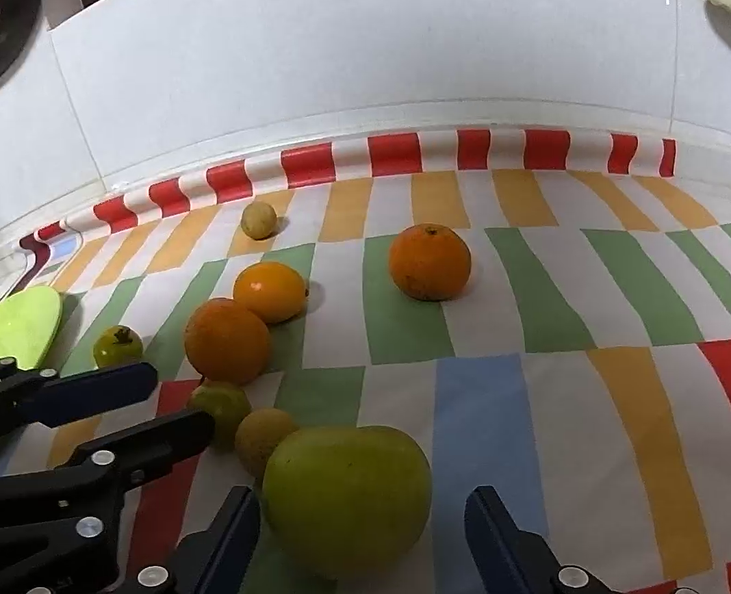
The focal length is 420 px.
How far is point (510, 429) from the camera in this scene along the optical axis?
0.15m

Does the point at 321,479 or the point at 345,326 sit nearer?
the point at 321,479

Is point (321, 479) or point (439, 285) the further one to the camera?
point (439, 285)

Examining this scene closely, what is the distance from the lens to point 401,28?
30.6 cm

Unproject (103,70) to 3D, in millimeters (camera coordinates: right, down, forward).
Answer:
(-245, -235, 309)

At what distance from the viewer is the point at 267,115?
355mm

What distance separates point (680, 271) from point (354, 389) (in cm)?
22.0

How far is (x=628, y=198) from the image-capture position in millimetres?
300

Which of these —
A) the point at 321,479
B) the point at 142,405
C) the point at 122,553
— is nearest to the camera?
the point at 321,479

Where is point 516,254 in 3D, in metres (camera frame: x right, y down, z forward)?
(0.091, -0.028, 0.245)

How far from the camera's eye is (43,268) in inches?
15.29

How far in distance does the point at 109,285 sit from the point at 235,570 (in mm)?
295

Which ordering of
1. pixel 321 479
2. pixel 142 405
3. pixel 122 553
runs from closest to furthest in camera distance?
1. pixel 321 479
2. pixel 122 553
3. pixel 142 405

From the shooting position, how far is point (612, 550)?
4.07 inches

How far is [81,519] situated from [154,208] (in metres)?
0.37

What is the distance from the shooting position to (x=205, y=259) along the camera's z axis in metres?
0.30

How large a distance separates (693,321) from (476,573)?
7.15 inches

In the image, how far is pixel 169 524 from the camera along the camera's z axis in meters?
0.13

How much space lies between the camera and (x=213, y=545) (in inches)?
2.93

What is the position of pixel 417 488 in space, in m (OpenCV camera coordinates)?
(0.014, 0.049, 0.101)

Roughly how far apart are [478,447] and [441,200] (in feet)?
0.70

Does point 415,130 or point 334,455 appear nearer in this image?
point 334,455

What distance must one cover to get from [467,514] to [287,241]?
0.23m
